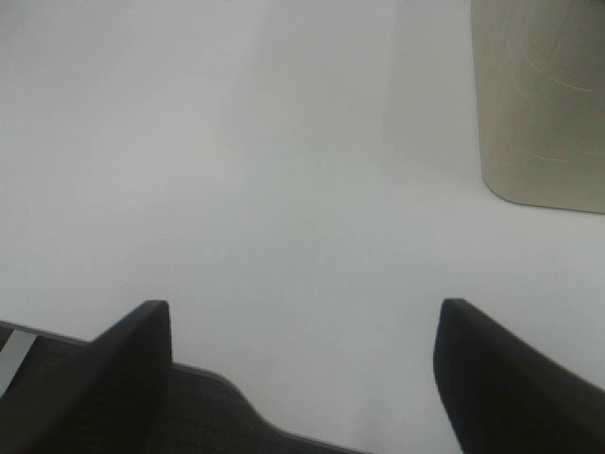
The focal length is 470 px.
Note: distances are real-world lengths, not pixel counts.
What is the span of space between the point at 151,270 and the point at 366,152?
0.710 feet

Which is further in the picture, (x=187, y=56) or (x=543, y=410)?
(x=187, y=56)

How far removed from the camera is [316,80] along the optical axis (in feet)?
1.642

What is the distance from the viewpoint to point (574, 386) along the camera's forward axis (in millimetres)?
80

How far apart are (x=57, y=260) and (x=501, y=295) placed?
1.130ft

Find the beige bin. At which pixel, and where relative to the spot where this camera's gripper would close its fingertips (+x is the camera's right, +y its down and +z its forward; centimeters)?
[539,103], offset (16.0, -10.4, 20.4)

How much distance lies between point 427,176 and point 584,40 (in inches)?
6.83

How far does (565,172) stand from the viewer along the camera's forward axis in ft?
1.196

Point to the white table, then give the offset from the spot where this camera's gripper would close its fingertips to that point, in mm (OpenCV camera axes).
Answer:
(283, 170), offset (-18, -68, 309)

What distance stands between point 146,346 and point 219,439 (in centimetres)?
23.5

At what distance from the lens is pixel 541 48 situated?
30.1 centimetres

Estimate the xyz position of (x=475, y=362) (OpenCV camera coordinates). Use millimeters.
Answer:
(35, 31, 98)

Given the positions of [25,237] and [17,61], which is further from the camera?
[17,61]

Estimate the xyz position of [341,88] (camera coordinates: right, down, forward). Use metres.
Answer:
(0.041, -0.128, 0.494)

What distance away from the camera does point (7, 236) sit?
38.8 cm

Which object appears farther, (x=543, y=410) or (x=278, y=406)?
(x=278, y=406)

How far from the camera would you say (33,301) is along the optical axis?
1.168 feet

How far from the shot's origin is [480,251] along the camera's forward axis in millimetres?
382

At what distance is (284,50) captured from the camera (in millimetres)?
529
